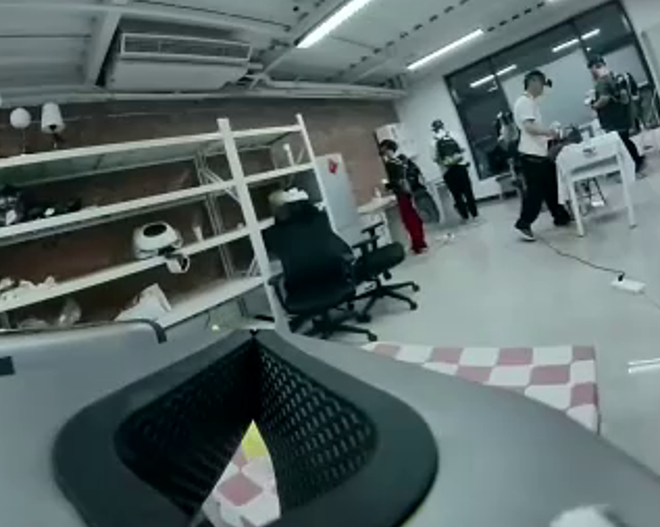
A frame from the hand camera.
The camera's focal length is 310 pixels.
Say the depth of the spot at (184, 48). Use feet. approximately 6.3 feet
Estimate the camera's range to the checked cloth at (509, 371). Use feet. approximately 2.4 feet
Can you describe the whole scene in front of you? I see a tilted view of a large room with a brick-coloured wall, white shelving on the left and black office chairs beside it. Several people are standing towards the back, some near a white table, under long ceiling lights. In the foreground there is a grey and black structure with a red and white checked surface beyond it.
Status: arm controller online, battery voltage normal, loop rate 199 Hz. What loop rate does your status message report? The reported loop rate is 199 Hz.
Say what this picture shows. It shows a bright indoor workspace with white shelves, black office chairs and several people standing around in the background.
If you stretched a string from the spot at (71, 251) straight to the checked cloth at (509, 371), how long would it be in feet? approximately 8.7 feet
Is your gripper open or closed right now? I can't tell for sure, because the gripper's fingertips aren't clearly visible in this view.
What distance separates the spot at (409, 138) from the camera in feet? approximately 18.0 feet
